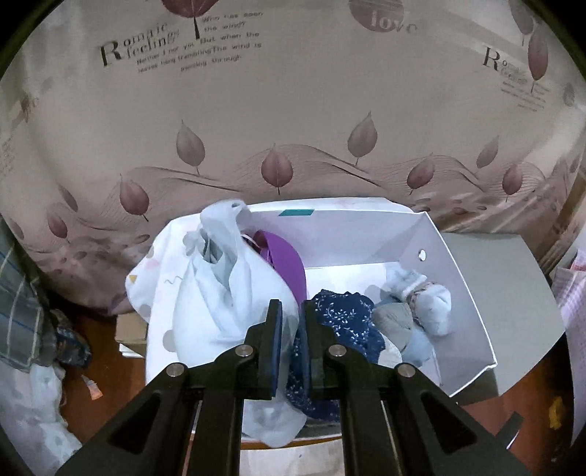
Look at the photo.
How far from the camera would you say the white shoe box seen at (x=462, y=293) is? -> Roughly 202mm
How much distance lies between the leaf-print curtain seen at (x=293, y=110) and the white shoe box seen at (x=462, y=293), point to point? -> Roughly 336mm
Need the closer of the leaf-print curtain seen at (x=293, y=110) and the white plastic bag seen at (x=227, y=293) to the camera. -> The white plastic bag
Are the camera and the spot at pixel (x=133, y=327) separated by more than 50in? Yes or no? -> No
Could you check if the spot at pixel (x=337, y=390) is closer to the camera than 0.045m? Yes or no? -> No
